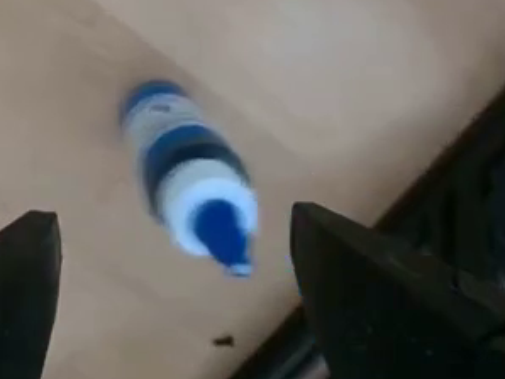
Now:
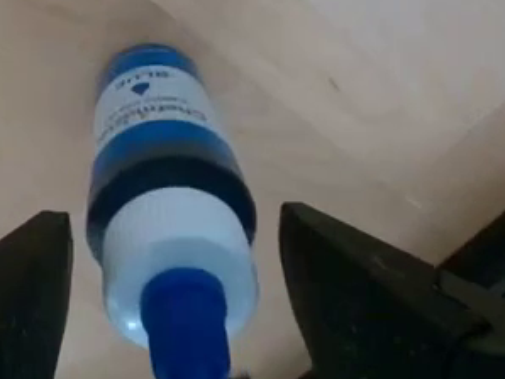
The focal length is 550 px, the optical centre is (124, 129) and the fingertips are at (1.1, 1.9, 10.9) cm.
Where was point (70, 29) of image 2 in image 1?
[103, 69]
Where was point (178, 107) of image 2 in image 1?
[193, 118]
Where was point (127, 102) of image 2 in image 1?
[159, 115]
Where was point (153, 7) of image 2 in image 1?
[161, 55]
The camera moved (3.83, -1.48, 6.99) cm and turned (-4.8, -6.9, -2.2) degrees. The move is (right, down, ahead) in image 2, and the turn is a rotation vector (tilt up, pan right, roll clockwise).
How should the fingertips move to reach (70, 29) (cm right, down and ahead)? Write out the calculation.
Match in image 1: (103, 69)
Lens distortion: small
With the camera's turn undone = (103, 69) rotated by (4.8, 6.9, 2.2) degrees = (173, 22)
Shift in x = 173 − 70 = 103 px
Pixels from centre = 173 − 124 = 49 px
Depth = (focal length × move right − pixels from centre × move ahead) ÷ shift = (550 × 3.83 − 49 × 6.99) ÷ 103 = (2106.5 − 342.51) ÷ 103 = 1763.99 ÷ 103 = 17.1 cm
Right of the camera = (x − centre x) × depth ÷ focal length = (70 − 124) × 17.1 ÷ 550 = -1.7 cm
Down from the camera = (y − centre y) × depth ÷ focal length = (29 − 129) × 17.1 ÷ 550 = -3.1 cm
Offset = (right, down, depth) − fingertips = (-1.7, -3.1, 17.1) − (1.1, 1.9, 10.9) = (-2.8, -5.0, 6.2) cm
Between the fingers? no
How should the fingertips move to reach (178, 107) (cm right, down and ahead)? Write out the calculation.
Match in image 1: (193, 118)
Lens distortion: small
With the camera's turn undone = (193, 118) rotated by (4.8, 6.9, 2.2) degrees = (263, 75)
Shift in x = 263 − 178 = 85 px
Pixels from centre = 263 − 124 = 139 px
Depth = (focal length × move right − pixels from centre × move ahead) ÷ shift = (550 × 3.83 − 139 × 6.99) ÷ 85 = (2106.5 − 971.61) ÷ 85 = 1134.89 ÷ 85 = 13.4 cm
Right of the camera = (x − centre x) × depth ÷ focal length = (178 − 124) × 13.4 ÷ 550 = 1.3 cm
Down from the camera = (y − centre y) × depth ÷ focal length = (107 − 129) × 13.4 ÷ 550 = -0.5 cm
Offset = (right, down, depth) − fingertips = (1.3, -0.5, 13.4) − (1.1, 1.9, 10.9) = (0.2, -2.4, 2.5) cm
Between the fingers? no
